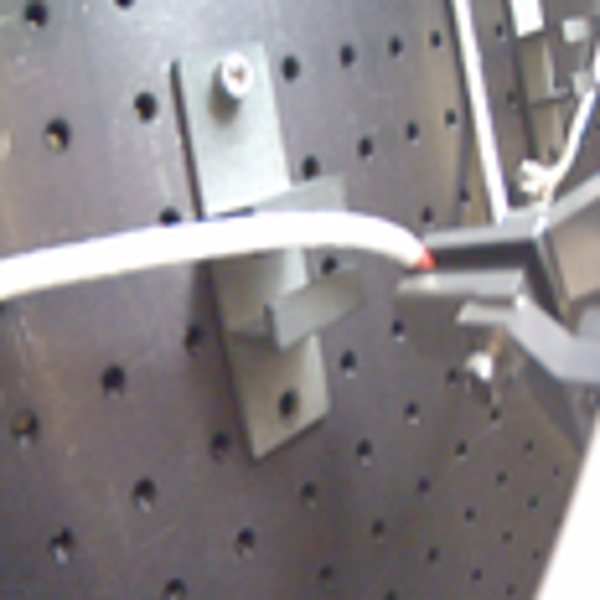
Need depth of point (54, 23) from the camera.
4.7 in.
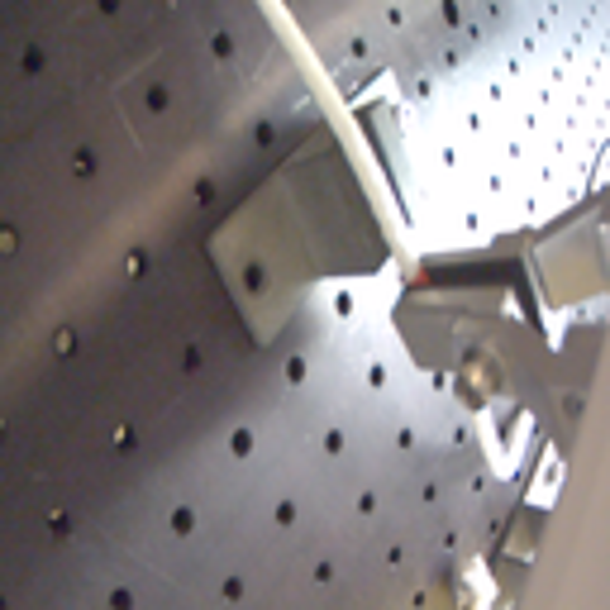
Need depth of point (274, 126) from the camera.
5.8 in.
